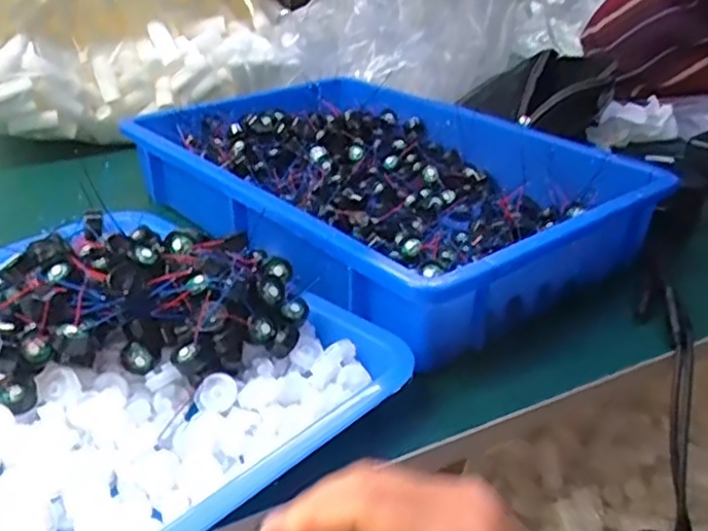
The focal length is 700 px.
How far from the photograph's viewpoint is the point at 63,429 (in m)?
0.373

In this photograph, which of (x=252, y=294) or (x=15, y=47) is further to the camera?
(x=15, y=47)

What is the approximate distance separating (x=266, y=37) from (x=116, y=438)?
554 millimetres

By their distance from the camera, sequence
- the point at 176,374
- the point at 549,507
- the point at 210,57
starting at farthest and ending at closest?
the point at 210,57
the point at 549,507
the point at 176,374

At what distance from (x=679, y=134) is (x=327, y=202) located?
43.5cm

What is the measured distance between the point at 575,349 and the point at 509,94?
34.1 cm

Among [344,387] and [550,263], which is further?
[550,263]

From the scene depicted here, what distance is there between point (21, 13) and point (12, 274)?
44.5cm

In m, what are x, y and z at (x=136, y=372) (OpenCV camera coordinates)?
(-0.124, 0.061, 0.402)

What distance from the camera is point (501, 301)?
0.465 m

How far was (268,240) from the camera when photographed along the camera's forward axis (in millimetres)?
528

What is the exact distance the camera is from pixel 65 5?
75.7 cm

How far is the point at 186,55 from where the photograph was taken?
75.3cm

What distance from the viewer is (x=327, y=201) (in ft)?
2.013

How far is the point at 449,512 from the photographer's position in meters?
0.264

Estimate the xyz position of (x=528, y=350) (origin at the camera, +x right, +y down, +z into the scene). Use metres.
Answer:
(0.136, 0.066, 0.547)

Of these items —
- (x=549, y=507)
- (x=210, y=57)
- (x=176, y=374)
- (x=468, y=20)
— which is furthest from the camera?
(x=468, y=20)

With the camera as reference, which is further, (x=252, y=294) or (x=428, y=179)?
(x=428, y=179)

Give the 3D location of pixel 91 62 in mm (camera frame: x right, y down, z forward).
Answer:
(-284, -219, 757)

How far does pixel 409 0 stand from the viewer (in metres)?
0.863

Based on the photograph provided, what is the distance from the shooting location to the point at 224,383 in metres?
0.400

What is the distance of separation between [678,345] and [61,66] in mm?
633

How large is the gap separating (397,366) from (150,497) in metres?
0.151
